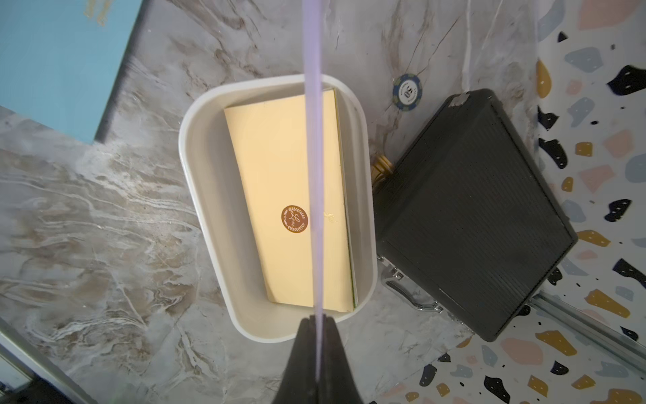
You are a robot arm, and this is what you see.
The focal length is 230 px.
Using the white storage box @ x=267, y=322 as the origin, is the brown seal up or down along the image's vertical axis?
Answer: up
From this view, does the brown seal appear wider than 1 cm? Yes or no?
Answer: yes
